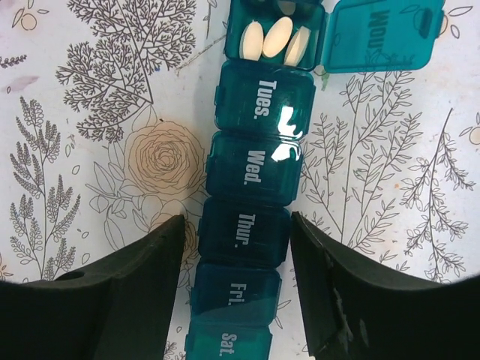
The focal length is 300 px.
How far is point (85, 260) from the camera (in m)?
0.156
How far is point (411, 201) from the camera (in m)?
0.152
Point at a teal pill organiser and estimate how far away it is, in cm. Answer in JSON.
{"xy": [238, 232], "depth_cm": 12.9}
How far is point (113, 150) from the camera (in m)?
0.147
